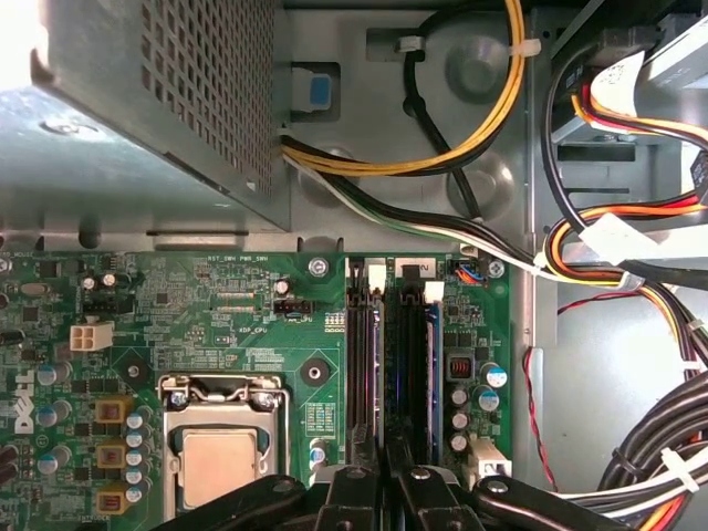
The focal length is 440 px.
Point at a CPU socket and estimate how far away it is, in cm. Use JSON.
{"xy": [221, 454], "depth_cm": 17.4}
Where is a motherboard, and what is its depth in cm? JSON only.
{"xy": [221, 299], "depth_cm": 18.1}
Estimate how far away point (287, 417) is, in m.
0.177
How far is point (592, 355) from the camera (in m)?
0.193
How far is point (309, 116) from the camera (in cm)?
19.1
